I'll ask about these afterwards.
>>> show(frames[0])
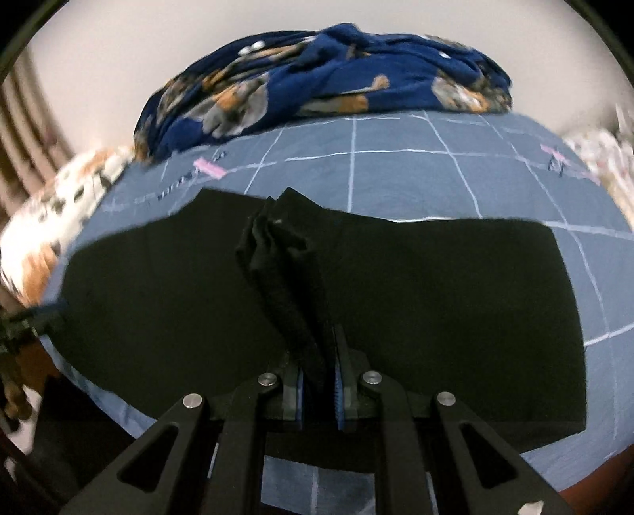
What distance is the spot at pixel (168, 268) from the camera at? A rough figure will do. approximately 19 centimeters
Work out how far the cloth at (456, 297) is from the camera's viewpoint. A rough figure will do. approximately 14 centimeters
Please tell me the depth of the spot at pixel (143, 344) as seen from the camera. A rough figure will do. approximately 15 centimeters
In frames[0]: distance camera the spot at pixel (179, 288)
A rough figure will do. approximately 18 centimeters
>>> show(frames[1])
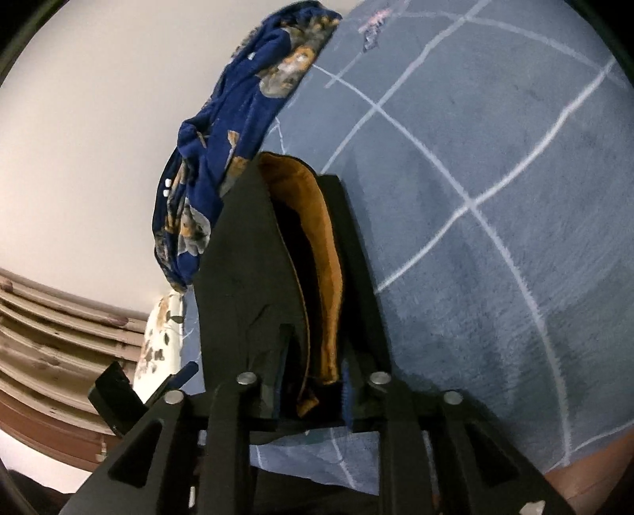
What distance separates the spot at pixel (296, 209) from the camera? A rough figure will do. approximately 15 centimeters
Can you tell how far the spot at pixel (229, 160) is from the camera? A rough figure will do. approximately 40 centimeters
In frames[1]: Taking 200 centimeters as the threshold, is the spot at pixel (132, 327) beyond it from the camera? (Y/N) N
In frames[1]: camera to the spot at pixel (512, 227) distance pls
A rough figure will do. approximately 7 centimeters
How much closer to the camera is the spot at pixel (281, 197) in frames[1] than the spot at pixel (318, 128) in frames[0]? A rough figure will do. 18 centimeters
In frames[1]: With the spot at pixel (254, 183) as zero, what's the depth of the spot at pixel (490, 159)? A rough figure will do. approximately -6 centimeters
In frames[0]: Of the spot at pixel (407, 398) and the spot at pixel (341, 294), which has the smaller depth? the spot at pixel (407, 398)
